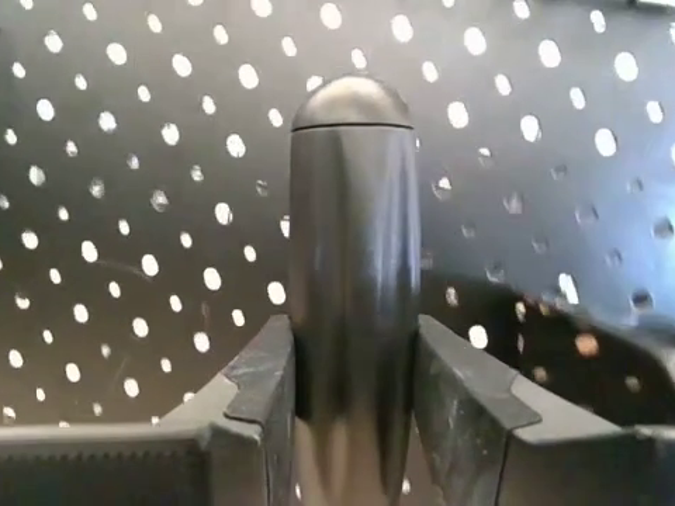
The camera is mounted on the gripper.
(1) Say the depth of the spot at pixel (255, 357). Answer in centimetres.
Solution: That's 7.9cm.
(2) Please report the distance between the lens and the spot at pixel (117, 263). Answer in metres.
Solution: Close to 0.174m.
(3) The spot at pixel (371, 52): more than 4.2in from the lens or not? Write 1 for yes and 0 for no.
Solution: 1
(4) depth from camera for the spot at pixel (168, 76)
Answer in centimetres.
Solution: About 16.6cm from the camera.
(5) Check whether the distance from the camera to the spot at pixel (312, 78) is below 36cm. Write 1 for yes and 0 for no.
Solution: 1
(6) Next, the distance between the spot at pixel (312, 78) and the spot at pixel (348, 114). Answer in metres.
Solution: I'd say 0.090m.
